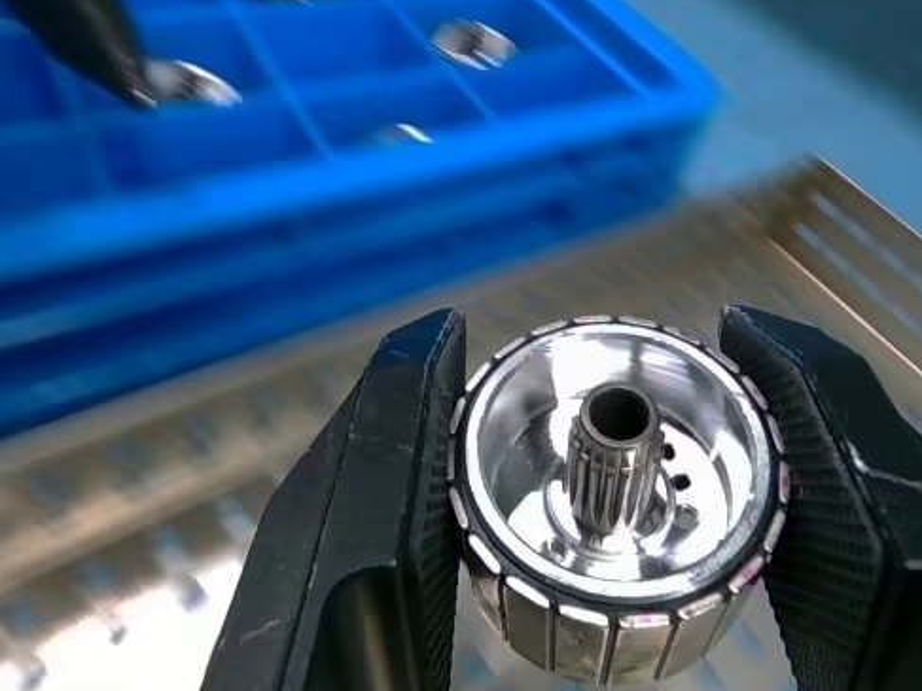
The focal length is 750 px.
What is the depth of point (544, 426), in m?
0.084
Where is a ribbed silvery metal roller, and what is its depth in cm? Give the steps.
Location: (620, 521)
Opposite edges: (462, 531), (783, 463)
Apparent size = √((783 − 462)² + (531 − 463)²) = 328 px
Real size ≈ 3.2 cm
Depth = focal length × real size ÷ apparent size = 750 × 3.2 ÷ 328 = 7.3 cm
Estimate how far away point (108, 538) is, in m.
0.162
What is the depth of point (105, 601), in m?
0.157
